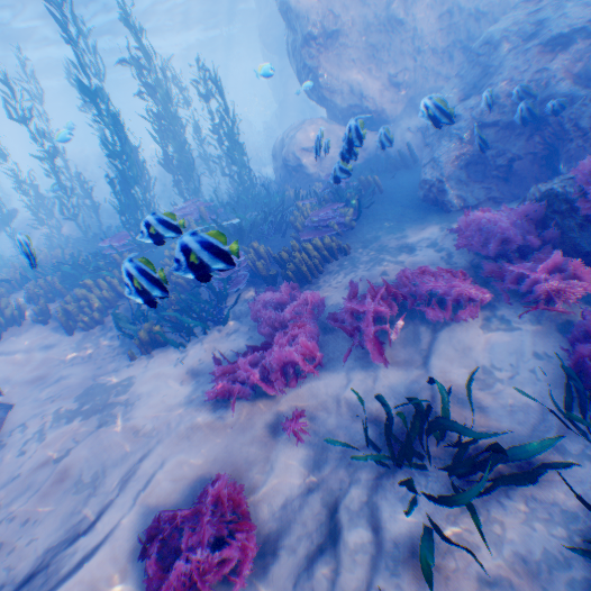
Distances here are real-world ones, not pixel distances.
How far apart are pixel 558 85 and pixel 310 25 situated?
8.07 m

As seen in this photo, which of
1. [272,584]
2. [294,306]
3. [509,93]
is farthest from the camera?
[509,93]

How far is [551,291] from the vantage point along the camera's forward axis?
489 centimetres

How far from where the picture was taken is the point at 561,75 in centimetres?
725

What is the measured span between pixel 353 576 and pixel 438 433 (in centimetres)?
162

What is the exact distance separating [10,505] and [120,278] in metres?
5.97

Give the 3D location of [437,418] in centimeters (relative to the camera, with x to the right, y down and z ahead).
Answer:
(146, 125, 381)

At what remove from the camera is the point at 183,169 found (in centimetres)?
1237

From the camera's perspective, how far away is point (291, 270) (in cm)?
792

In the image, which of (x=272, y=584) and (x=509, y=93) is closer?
(x=272, y=584)

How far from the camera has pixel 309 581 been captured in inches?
131

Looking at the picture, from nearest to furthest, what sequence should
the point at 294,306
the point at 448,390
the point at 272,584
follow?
the point at 272,584 → the point at 448,390 → the point at 294,306

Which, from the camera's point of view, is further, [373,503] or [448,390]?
[448,390]

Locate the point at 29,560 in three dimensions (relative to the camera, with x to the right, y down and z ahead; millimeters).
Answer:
(-2899, 2863, 4127)

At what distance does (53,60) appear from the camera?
29801 millimetres

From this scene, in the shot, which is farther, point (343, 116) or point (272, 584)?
point (343, 116)

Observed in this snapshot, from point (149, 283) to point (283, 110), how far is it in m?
29.9

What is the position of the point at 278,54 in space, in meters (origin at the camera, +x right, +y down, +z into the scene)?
(-1.34, -18.53, 26.29)

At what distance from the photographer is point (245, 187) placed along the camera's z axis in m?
12.9

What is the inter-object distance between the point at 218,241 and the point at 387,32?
13372 millimetres

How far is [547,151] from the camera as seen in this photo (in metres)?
7.17

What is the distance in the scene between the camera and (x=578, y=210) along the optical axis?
4.97m

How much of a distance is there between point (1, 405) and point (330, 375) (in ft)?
19.8
